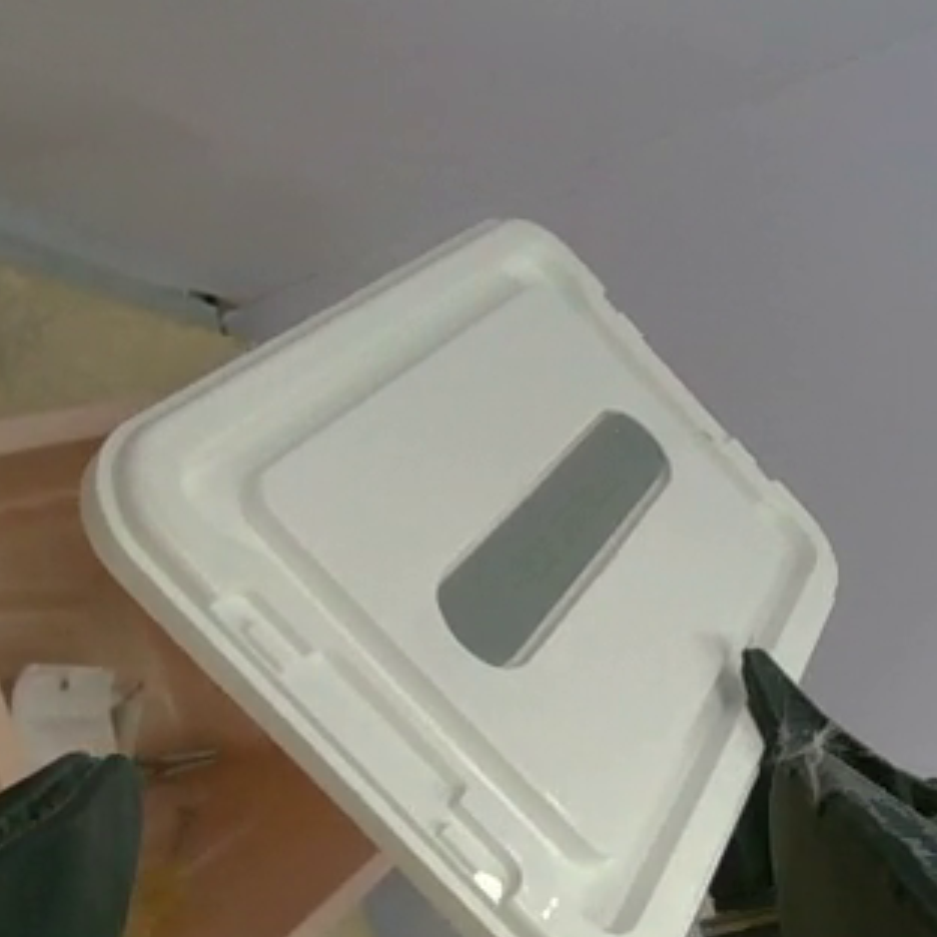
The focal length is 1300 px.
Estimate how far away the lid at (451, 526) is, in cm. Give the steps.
Actual size ≈ 20.3 cm
Opposite edges: (275, 345), (733, 817)
Size in the image = √((733 − 275)² + (817 − 345)²) = 658 px
Distance = focal length × actual size / size in the image = 1300 × 20.3 / 658 = 40.1 cm
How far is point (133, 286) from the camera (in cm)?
76.2
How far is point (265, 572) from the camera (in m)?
0.337
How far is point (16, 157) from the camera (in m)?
0.608
